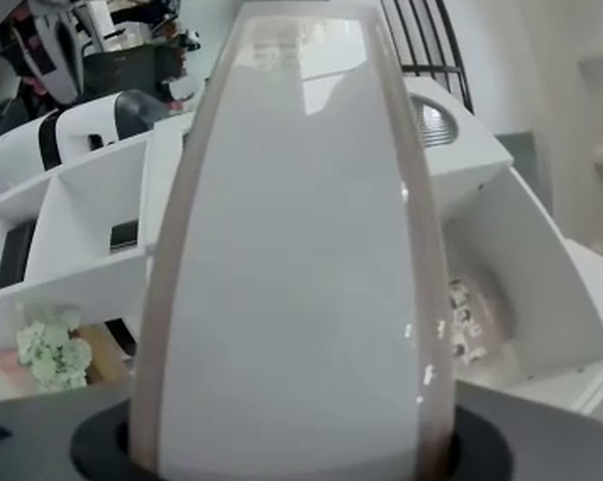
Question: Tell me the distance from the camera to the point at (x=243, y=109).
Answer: Close to 8.5 centimeters.

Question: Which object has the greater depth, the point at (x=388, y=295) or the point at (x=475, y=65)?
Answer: Probably the point at (x=475, y=65).

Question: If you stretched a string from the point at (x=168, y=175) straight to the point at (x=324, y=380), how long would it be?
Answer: Looks like 40.7 centimeters.

